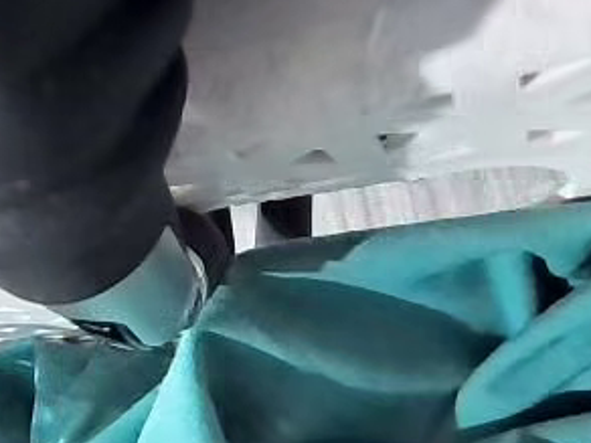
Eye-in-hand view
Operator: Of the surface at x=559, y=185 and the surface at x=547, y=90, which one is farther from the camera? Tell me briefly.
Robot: The surface at x=559, y=185 is farther.
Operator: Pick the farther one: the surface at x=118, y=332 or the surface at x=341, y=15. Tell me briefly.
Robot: The more distant is the surface at x=118, y=332.
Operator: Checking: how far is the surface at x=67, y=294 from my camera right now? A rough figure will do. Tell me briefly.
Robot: Around 8cm.
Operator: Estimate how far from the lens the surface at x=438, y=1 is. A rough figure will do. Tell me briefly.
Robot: That's 7cm.
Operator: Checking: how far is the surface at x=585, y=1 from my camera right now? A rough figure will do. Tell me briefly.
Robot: 6cm from the camera.
